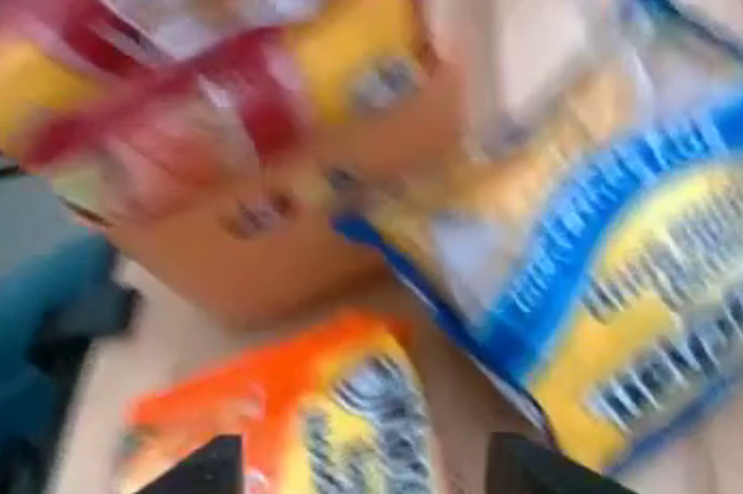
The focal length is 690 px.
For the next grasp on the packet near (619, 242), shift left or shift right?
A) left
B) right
B)
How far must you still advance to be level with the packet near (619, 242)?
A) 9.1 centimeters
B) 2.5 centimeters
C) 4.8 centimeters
A)
